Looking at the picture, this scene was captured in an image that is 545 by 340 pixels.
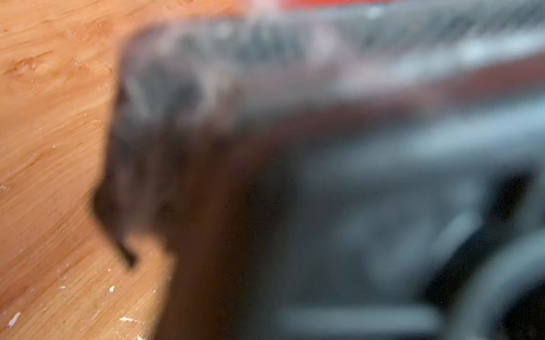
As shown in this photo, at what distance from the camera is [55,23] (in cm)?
47.3

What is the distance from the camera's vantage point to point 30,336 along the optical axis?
0.28 meters

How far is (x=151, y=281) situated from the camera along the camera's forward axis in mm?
334

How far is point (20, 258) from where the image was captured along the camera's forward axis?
306 mm

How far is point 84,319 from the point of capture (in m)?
0.30

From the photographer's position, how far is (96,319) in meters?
0.30

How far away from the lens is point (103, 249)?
0.34 metres

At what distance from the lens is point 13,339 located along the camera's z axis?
27.3cm
